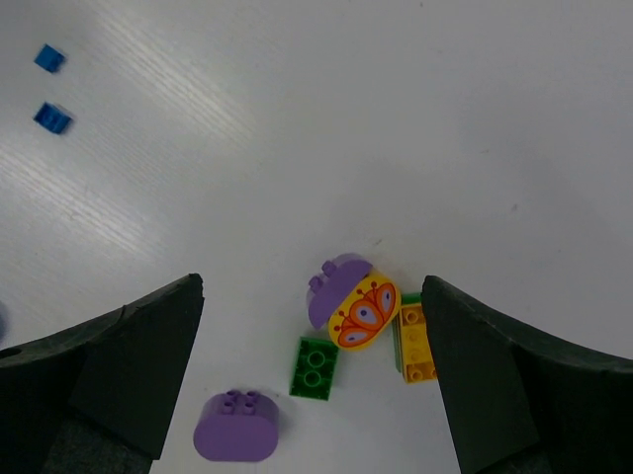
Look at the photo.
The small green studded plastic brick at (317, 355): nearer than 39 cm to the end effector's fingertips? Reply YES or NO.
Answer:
YES
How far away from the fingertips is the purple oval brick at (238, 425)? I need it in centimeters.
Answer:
19.5 cm
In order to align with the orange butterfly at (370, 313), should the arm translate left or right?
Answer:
right
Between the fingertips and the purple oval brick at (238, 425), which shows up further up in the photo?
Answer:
the fingertips
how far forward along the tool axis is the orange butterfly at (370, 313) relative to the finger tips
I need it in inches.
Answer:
2.3 in
